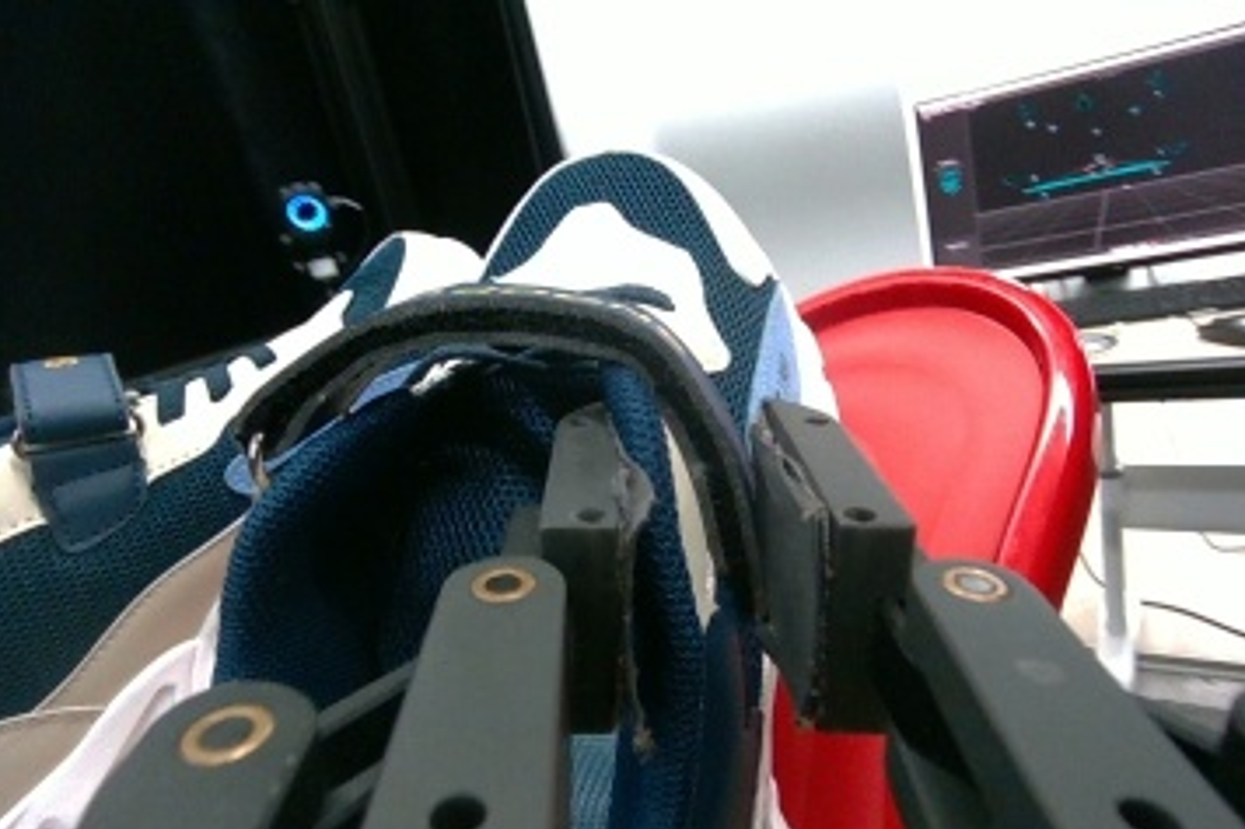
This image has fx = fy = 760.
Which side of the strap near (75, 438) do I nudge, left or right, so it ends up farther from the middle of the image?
Right
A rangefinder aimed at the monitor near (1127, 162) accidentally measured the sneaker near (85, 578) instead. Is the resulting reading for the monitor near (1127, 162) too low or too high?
Too low
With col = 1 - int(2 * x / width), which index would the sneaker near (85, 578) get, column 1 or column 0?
Column 1
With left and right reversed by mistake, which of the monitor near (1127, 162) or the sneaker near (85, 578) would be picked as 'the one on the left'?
The monitor
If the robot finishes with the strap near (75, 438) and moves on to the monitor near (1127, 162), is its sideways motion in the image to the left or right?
Right
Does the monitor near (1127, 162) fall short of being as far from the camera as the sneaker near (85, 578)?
No
